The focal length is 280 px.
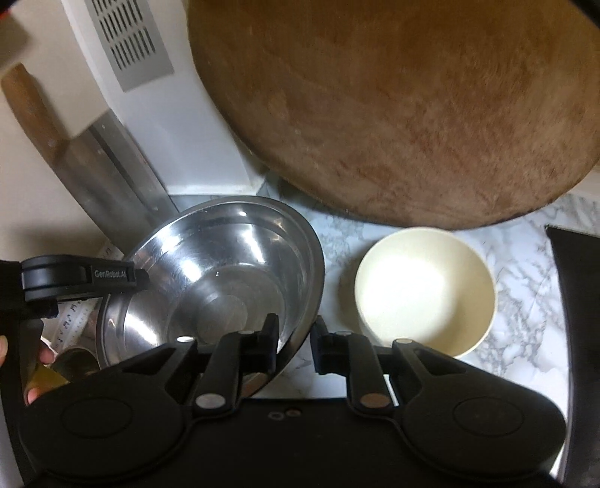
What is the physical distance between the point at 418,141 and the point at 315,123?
0.09 metres

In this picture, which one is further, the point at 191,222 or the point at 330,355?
the point at 191,222

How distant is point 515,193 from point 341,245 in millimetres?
200

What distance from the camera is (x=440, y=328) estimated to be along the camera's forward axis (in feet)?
0.72

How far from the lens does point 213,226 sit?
8.65 inches

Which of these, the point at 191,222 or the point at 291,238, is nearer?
the point at 291,238

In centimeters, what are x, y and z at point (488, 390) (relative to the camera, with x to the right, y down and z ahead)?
(4.9, 3.4, 5.2)

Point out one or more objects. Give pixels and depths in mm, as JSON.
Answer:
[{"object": "white box", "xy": [164, 124], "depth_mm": 251}, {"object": "big round wooden board", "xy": [412, 112], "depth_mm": 179}, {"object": "marble counter", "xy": [525, 270], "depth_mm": 228}, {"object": "cream bowl", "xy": [423, 293], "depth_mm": 240}, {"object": "steel bowl", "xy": [210, 277], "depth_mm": 219}]

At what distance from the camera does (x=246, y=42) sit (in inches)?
6.00

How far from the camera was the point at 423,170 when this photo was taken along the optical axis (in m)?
0.22

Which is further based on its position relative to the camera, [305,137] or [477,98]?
[305,137]

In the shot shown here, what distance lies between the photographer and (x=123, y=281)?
0.16m

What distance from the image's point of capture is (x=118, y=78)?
0.678 feet

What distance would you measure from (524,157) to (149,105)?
37.0cm

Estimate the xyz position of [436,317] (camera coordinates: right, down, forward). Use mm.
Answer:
(129, 56, 228)

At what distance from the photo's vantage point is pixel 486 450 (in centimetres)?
3.4

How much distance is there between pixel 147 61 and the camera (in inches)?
7.43

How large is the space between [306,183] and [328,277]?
96 mm
